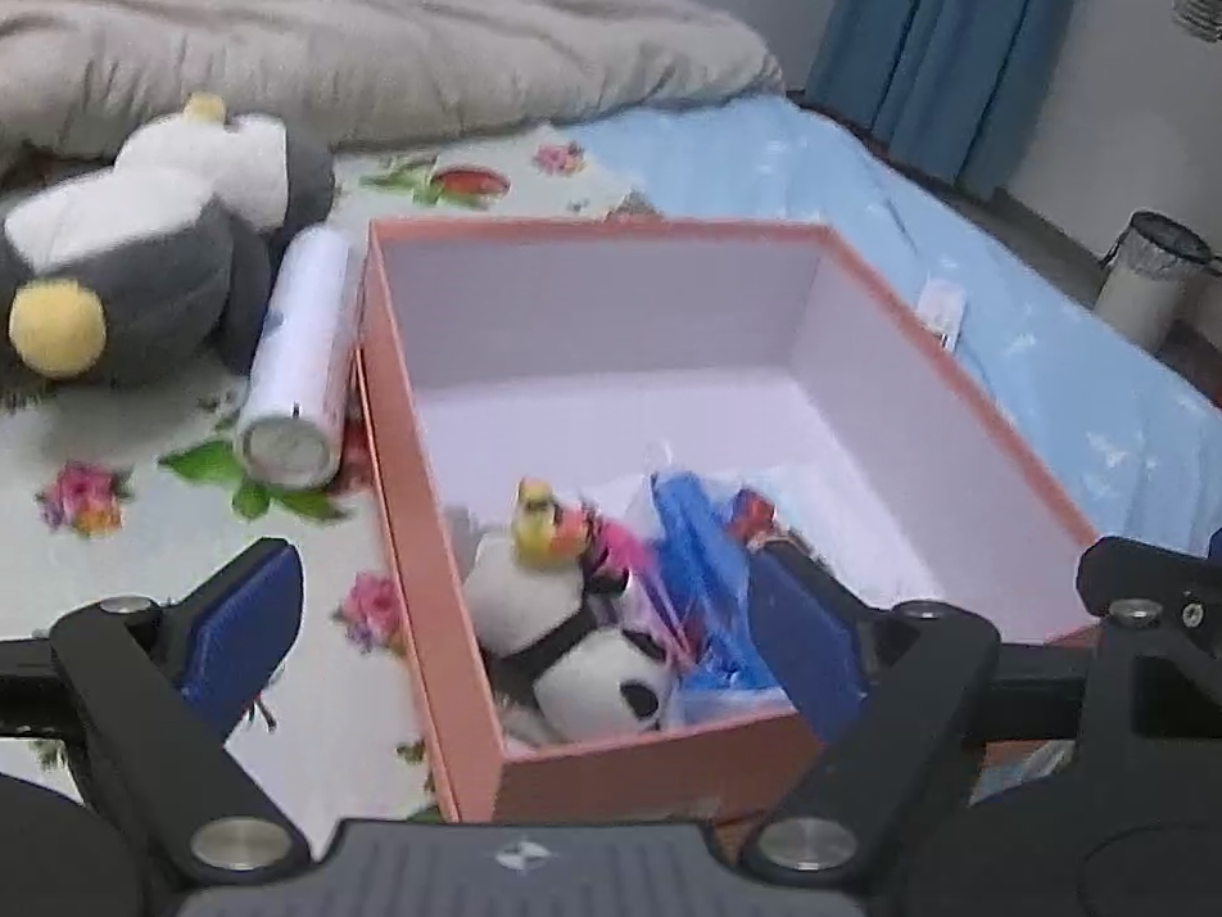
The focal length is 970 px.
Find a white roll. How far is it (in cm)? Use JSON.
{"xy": [301, 374], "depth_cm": 51.9}
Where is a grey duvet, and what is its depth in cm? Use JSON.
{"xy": [170, 43], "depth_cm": 75.0}
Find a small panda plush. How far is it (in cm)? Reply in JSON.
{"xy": [596, 668], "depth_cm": 38.0}
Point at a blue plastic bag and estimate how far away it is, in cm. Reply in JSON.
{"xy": [696, 556], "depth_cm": 41.8}
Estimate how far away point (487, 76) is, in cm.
90.1
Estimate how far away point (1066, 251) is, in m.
2.239
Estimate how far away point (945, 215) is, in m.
0.971
